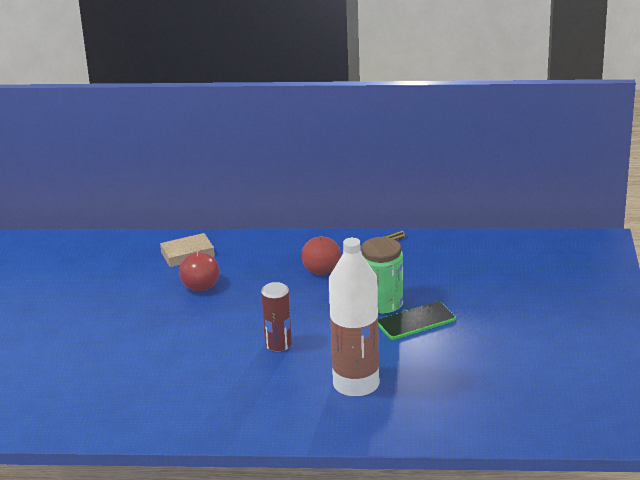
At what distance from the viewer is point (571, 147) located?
3.243 meters

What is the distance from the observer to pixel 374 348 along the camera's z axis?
264.3 cm

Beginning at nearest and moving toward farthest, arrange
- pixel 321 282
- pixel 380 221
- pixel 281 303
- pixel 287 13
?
pixel 281 303 → pixel 321 282 → pixel 380 221 → pixel 287 13

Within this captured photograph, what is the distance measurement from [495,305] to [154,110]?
0.918 metres

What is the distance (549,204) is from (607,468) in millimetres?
949

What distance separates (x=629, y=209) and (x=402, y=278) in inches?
75.61

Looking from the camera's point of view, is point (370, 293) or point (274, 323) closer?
point (370, 293)

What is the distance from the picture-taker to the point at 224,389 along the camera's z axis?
8.896 feet

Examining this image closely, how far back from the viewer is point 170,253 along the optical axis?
309.7 centimetres

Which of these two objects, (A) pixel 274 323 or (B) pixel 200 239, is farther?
(B) pixel 200 239

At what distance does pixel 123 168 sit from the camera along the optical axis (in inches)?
131.71

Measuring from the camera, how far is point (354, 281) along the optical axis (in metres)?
2.557

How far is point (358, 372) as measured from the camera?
2.650 m

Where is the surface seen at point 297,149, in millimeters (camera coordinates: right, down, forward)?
(-52, -208, 3290)

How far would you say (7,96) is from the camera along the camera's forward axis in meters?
3.267

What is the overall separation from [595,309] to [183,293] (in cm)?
85.2

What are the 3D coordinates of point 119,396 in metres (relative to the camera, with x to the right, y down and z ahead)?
(-0.379, 0.296, 2.706)
